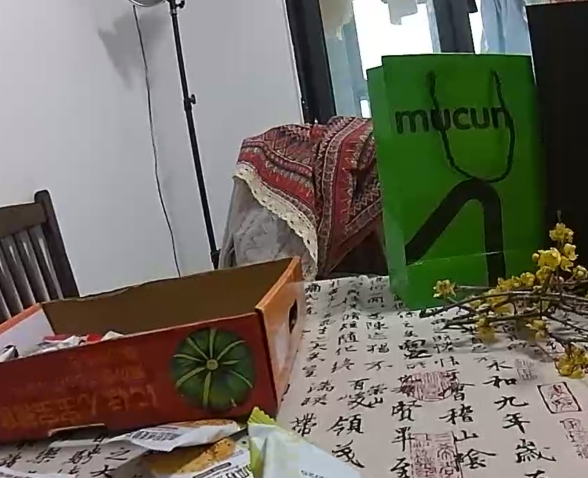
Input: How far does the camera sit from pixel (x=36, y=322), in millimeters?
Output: 559 mm or so.
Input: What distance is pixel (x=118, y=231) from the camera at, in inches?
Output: Maybe 66.1 in.
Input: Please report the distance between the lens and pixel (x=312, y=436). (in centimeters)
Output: Around 31.7 cm.
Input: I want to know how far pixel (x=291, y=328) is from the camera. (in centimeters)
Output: Approximately 42.9 cm.
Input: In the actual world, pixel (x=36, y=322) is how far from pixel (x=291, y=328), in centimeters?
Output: Looks like 33.6 cm.
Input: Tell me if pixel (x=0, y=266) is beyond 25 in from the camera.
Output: Yes
